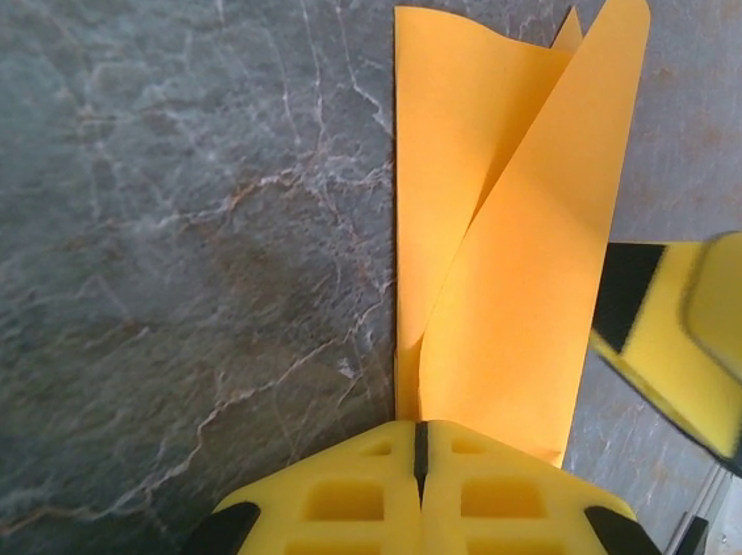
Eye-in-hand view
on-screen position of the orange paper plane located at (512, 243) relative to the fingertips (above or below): above
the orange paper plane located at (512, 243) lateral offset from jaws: 19mm to the right
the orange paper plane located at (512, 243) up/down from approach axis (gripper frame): 28mm up
